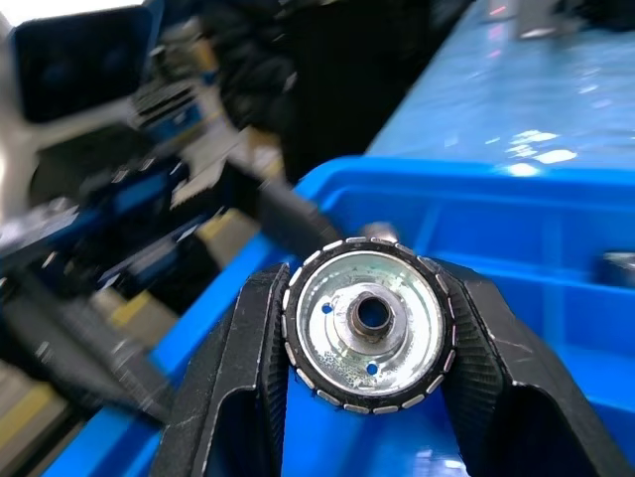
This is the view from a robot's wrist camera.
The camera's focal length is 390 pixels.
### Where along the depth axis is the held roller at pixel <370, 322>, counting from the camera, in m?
Roughly 0.081 metres from the viewpoint.

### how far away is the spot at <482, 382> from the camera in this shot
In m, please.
It's 0.064 metres away.

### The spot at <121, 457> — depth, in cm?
The camera is 11.0 centimetres from the spot at <121, 457>.

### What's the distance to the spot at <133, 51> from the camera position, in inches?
4.6 inches.

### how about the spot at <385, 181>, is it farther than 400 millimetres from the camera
No

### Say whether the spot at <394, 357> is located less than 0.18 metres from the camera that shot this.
Yes

